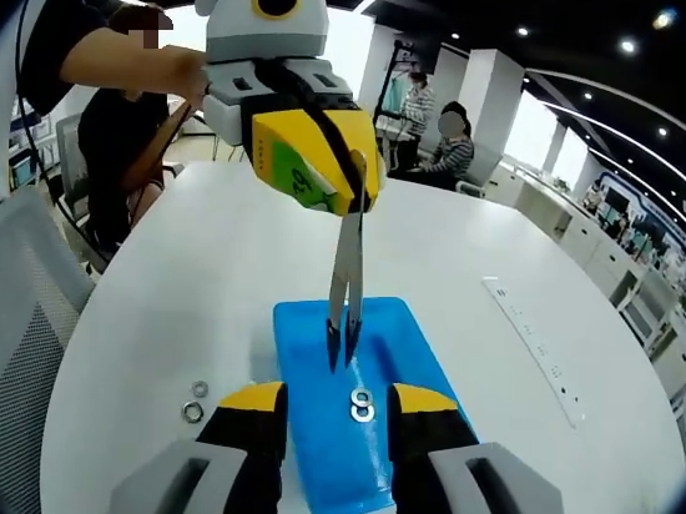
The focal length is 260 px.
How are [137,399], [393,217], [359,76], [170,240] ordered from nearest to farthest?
1. [137,399]
2. [170,240]
3. [393,217]
4. [359,76]

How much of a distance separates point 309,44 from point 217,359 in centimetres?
25.6

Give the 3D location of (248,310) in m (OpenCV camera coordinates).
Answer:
(-0.098, 0.055, 0.258)

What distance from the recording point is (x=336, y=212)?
0.082 meters

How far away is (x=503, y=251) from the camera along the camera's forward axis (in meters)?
0.527

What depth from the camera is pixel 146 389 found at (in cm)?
15.5

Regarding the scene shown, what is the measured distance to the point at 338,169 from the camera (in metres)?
0.080

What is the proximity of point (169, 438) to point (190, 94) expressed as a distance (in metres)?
0.272

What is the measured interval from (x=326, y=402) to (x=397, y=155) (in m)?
2.373

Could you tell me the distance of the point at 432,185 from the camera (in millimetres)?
1953

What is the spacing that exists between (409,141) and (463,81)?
2.653 metres

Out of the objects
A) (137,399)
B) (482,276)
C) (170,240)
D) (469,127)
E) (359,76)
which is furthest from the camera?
(359,76)

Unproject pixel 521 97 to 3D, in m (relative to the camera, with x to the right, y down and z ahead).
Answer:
(3.342, -3.015, 3.405)

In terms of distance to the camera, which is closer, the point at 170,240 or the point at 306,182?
the point at 306,182

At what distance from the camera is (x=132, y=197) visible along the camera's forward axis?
629 millimetres

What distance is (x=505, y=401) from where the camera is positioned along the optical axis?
0.216 meters

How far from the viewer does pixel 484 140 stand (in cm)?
346.1

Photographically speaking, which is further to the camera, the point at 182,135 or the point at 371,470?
the point at 182,135

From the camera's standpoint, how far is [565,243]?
70.25 inches

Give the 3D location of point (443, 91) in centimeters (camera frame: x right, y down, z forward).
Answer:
(172.8, -286.3, 366.0)

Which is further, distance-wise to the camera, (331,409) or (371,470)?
(331,409)

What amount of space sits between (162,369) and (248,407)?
16.2 centimetres

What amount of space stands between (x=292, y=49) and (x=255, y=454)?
7.82 inches
